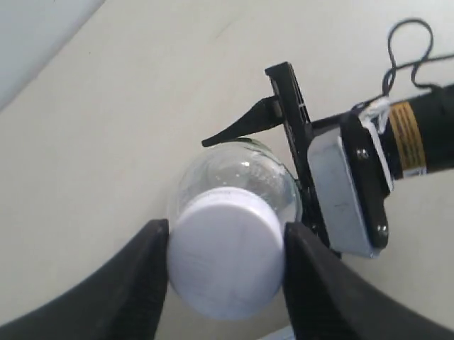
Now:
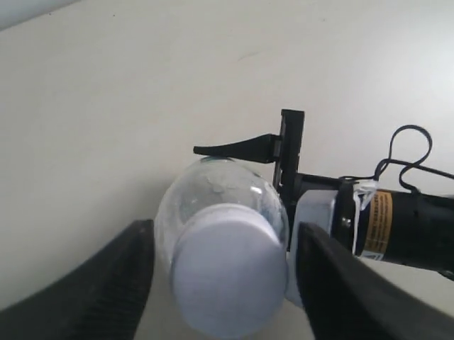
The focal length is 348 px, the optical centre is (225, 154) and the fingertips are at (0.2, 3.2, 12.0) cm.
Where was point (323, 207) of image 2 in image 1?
[332, 149]
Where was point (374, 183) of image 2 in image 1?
[384, 100]
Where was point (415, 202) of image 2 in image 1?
[438, 99]
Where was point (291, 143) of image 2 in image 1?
[288, 97]
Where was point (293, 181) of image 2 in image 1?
[304, 133]
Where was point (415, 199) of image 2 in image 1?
[437, 96]
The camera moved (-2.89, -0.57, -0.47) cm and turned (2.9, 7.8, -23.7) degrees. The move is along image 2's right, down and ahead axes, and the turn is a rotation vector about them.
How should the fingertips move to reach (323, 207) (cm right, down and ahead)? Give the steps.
Match in image 1: (332, 149)
Lens distortion: small
Without the rotation = (332, 149) rotated by (-2.9, -7.8, 23.7) degrees = (273, 199)
Shift in x = 273 - 323 = -50 px
Pixels from centre = 273 - 225 = 48 px
Depth = (focal length × move right - pixels from centre × move ahead) / shift = (348 × (-2.89) - 48 × (-0.47)) / (-50) = (-1005.72 - (-22.56)) / (-50) = -983.16 / (-50) = 19.7 cm
Right of the camera = (x - centre x) × depth / focal length = (323 - 225) × 19.7 / 348 = 5.5 cm
Down from the camera = (y - centre y) × depth / focal length = (207 - 154) × 19.7 / 348 = 3.0 cm
From the fingertips = (right, down, depth) - fingertips = (5.5, 3.0, 19.7) - (0.2, 3.2, 12.0) = (5.3, -0.2, 7.7) cm
Between the fingers? no
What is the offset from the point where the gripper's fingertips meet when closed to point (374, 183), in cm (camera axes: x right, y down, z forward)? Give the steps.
Match in image 1: (384, 100)
Lens distortion: small
Without the rotation = (384, 100) rotated by (-2.9, -7.8, 23.7) degrees = (335, 175)
Shift in x = 335 - 374 = -39 px
Pixels from centre = 335 - 225 = 110 px
Depth = (focal length × move right - pixels from centre × move ahead) / shift = (348 × (-2.89) - 110 × (-0.47)) / (-39) = (-1005.72 - (-51.7)) / (-39) = -954.02 / (-39) = 24.5 cm
Right of the camera = (x - centre x) × depth / focal length = (374 - 225) × 24.5 / 348 = 10.5 cm
Down from the camera = (y - centre y) × depth / focal length = (183 - 154) × 24.5 / 348 = 2.0 cm
From the fingertips = (right, down, depth) - fingertips = (10.5, 2.0, 24.5) - (0.2, 3.2, 12.0) = (10.3, -1.2, 12.5) cm
Between the fingers? no
